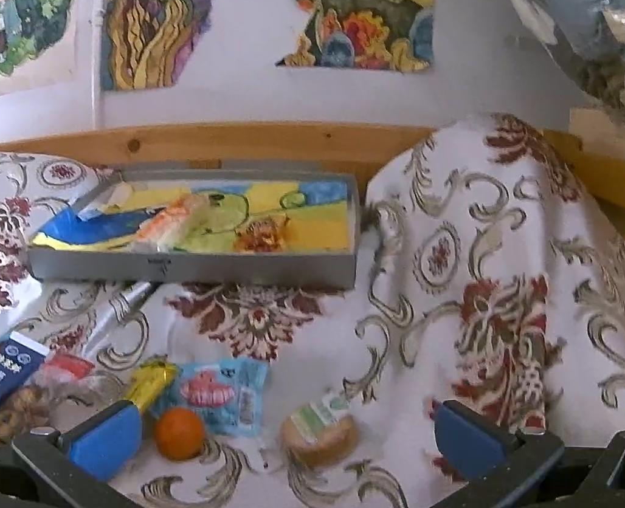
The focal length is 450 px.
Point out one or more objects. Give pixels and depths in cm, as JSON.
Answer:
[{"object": "round biscuit", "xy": [321, 429], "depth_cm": 27.2}, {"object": "orange ball", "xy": [179, 432], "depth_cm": 27.9}]

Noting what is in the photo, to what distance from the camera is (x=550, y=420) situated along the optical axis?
0.21 metres

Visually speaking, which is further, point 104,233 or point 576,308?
point 104,233

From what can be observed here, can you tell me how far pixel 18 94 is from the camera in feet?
2.14

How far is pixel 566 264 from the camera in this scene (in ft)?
1.06

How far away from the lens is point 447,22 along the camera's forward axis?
0.63 metres

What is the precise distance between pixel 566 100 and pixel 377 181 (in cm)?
41.2

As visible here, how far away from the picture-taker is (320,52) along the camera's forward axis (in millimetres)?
647

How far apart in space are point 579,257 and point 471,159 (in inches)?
6.39

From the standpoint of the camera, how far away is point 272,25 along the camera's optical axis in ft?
2.08

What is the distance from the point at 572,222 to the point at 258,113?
479 mm

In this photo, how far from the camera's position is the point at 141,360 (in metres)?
0.35

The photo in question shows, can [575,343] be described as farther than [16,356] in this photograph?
No

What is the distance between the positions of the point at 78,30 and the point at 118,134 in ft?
0.74

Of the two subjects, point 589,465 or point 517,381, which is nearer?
point 589,465

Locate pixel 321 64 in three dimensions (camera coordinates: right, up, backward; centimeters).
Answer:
(1.7, 29.0, -65.2)

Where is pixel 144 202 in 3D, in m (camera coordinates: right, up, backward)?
(-0.233, 0.075, -0.603)

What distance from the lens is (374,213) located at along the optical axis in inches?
19.21
